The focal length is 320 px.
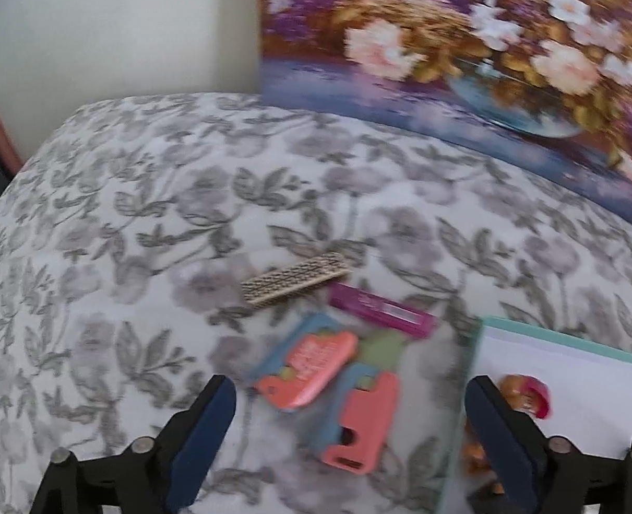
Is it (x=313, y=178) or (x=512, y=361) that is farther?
(x=313, y=178)

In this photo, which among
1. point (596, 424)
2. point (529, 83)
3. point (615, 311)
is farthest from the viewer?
point (529, 83)

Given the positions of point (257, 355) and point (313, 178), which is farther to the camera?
point (313, 178)

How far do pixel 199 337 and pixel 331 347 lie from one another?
0.106 metres

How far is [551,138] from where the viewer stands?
282 mm

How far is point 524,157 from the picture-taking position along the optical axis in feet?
1.039

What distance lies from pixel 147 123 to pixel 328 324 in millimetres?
426

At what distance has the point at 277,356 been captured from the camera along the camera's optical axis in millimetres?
207

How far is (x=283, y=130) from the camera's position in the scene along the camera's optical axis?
14.49 inches

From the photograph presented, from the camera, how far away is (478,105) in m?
0.302

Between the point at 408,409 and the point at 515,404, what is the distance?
0.075 meters

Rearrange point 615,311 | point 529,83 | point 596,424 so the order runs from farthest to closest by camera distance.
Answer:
point 529,83 > point 615,311 > point 596,424

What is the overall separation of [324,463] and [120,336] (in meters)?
0.199

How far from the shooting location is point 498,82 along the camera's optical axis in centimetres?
27.2

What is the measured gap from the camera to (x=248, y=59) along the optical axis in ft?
1.387

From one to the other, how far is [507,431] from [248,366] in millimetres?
186

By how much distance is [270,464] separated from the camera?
18.2cm

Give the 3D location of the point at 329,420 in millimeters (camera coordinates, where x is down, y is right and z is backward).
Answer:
(102, 7, -182)

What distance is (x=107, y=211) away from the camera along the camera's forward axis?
1.053ft

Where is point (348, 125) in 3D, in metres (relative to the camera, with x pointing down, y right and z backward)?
(-0.162, 0.036, -0.369)

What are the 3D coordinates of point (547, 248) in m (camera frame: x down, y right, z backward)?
(-0.015, 0.232, -0.263)

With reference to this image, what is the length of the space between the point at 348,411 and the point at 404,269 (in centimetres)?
12.5

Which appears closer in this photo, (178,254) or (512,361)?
(512,361)
